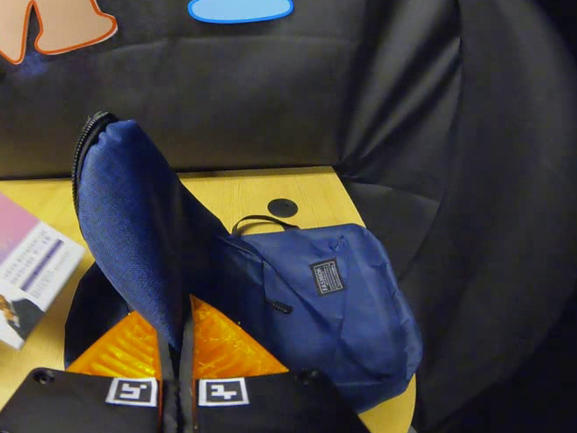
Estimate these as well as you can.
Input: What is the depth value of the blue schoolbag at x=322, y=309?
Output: 30.6 cm
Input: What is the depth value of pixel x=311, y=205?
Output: 51.4 cm
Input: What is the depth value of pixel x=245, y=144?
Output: 50.6 cm
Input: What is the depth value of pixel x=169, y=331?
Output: 9.5 cm
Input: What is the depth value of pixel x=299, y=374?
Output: 7.7 cm
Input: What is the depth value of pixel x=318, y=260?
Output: 35.4 cm
